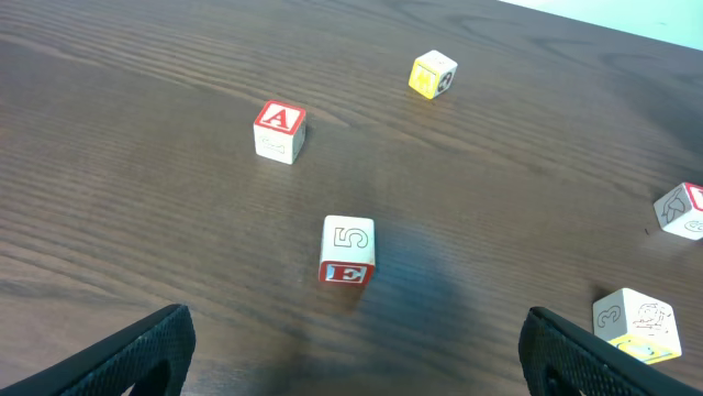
**Question:** From the camera's view, is it false that the drawing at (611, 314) is to the right of the gripper?
Options: yes | no
**Answer:** no

**Question:** If the picture were rotated 90 degrees clockwise, would the block at (347, 254) appear below or above the cube at (633, 318)?
Options: below | above
**Answer:** above

**Question:** Which side of the block at (347, 254), left or right, should a spoon go if it must sit between the block at (347, 254) and the drawing in the picture?
Options: left | right
**Answer:** right

**Question:** If the camera pans steadily, which direction, right or left, makes the cube at (633, 318) drop out of view soonest?
Options: right | left
**Answer:** left

**Question:** If you pan a magnifier downward starting at the photo's top edge, which of the block at (347, 254) or the cube at (633, 318) does it pass over first?
Options: the block | the cube
**Answer:** the block

